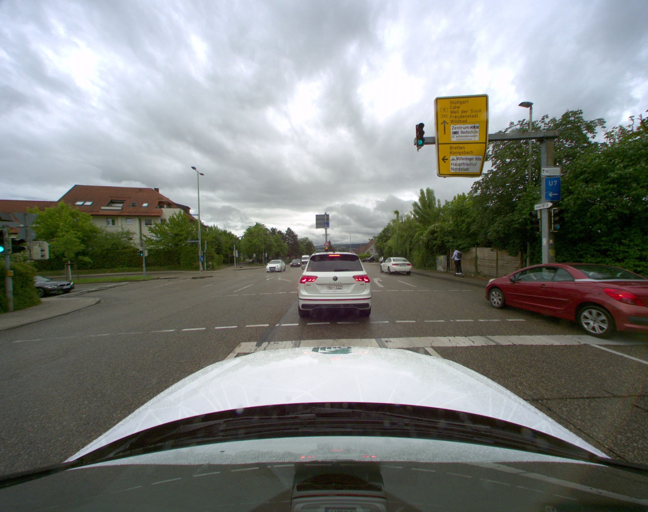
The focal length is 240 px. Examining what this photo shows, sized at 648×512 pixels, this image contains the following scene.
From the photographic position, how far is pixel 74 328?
6116 mm

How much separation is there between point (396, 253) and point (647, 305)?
36932 mm

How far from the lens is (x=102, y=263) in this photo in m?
32.9

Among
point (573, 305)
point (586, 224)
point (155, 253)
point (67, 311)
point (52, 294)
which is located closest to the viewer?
point (573, 305)

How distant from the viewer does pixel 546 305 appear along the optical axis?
18.4 ft

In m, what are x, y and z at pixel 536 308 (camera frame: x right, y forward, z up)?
(5.01, 5.85, -1.27)

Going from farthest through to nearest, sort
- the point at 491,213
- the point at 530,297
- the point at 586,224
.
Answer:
the point at 491,213
the point at 586,224
the point at 530,297

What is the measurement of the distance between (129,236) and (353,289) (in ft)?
139

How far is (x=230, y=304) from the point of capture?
8.42m

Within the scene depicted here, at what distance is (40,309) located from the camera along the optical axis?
29.6 feet

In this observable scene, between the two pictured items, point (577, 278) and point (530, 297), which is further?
point (530, 297)

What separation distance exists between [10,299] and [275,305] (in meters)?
9.76

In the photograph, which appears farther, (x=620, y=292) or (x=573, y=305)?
(x=573, y=305)

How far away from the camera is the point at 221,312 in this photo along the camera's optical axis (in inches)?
281

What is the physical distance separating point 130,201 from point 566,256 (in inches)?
2124

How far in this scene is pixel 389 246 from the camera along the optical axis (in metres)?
40.7

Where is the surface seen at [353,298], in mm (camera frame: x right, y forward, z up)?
(568, 5424, -962)

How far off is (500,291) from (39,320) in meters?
14.0

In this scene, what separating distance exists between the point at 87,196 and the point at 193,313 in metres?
49.8

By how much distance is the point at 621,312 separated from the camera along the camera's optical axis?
4.20m

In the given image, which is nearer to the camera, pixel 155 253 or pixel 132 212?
pixel 155 253

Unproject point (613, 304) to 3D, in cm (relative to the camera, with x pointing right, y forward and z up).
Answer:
(504, 430, -87)

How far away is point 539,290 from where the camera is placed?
18.9ft
